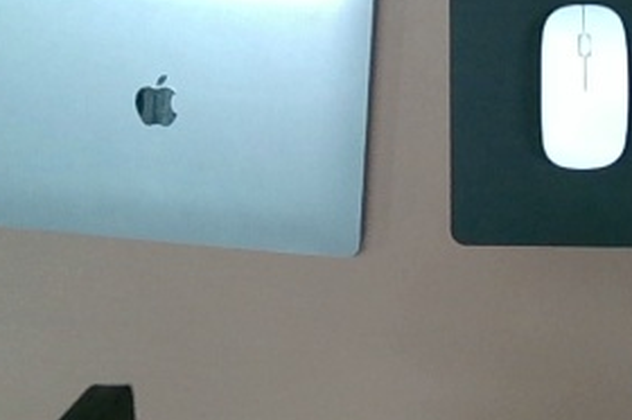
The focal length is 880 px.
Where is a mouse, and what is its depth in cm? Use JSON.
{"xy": [583, 37], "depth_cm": 57.9}
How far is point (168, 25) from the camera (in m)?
0.615
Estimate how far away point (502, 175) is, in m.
0.625
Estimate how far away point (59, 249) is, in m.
0.651
